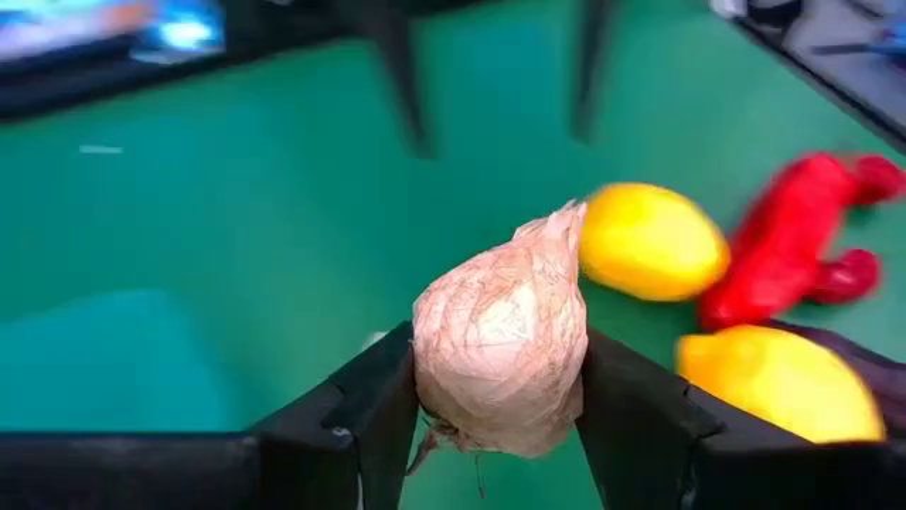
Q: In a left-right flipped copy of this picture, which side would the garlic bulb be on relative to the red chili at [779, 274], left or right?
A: Right
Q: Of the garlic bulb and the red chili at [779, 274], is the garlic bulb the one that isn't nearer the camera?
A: No
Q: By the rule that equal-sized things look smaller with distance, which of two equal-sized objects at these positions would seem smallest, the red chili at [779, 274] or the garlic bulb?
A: The red chili
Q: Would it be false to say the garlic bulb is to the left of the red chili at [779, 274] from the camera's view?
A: No
